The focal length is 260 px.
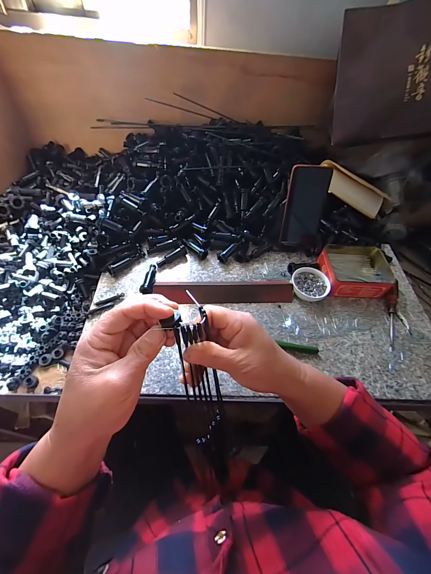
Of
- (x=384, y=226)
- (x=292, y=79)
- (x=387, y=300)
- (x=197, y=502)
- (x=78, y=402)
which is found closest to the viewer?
(x=78, y=402)

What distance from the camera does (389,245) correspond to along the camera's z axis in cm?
63.0

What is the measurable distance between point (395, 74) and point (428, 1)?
4.43 inches

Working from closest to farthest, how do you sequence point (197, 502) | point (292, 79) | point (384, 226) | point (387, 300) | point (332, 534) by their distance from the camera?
point (332, 534) → point (197, 502) → point (387, 300) → point (292, 79) → point (384, 226)

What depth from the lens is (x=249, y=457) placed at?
100.1 cm

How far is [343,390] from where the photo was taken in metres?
0.297

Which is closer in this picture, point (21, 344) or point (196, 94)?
point (21, 344)

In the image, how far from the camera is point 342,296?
0.526 meters

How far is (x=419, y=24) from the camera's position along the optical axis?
0.468 metres

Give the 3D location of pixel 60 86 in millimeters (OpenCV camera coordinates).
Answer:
(-349, -452, 585)

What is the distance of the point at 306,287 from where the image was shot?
1.709 feet

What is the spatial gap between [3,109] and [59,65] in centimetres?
16.4

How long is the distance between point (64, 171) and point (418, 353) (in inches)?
33.76

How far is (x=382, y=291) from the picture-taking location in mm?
514

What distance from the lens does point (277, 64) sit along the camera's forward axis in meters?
0.568

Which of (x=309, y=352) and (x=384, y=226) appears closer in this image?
(x=309, y=352)

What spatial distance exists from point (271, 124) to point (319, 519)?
2.402 feet

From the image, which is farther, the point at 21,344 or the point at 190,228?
the point at 190,228

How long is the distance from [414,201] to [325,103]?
1.083 feet

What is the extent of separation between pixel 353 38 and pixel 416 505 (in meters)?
0.701

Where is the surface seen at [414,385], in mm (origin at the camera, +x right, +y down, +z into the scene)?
(328, 161, 436)

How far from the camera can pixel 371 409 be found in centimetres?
29.6

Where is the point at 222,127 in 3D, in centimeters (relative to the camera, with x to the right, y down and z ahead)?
(1.7, -38.3, 62.4)
